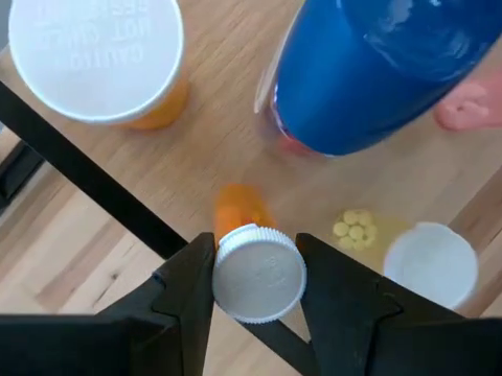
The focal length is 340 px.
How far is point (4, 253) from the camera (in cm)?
30.4
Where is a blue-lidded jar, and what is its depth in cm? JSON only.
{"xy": [385, 63], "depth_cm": 6.7}
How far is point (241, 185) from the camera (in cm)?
15.9
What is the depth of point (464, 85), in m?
0.157
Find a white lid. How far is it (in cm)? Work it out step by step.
Position in the image: (96, 53)
Endpoints: (15, 64), (181, 64)
Apparent span = 181 - 15 = 166 px
True span ≈ 4.4 cm
Depth = focal length * true span / apparent span = 340 * 4.4 / 166 = 9.0 cm
